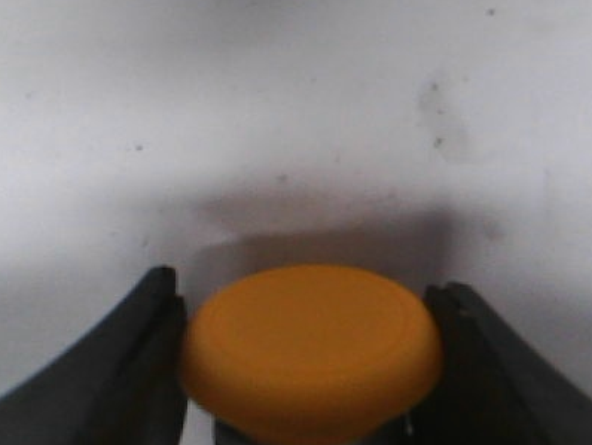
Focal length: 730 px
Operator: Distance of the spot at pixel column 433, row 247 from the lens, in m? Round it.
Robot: approximately 0.13 meters
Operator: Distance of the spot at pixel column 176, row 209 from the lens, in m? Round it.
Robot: approximately 0.12 meters
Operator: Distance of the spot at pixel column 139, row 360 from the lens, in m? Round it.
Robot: approximately 0.09 meters
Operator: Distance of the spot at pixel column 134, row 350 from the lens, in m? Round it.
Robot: approximately 0.09 meters
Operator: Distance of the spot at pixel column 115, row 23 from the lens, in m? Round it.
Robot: approximately 0.11 meters
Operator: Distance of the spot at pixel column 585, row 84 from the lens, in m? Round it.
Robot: approximately 0.12 meters
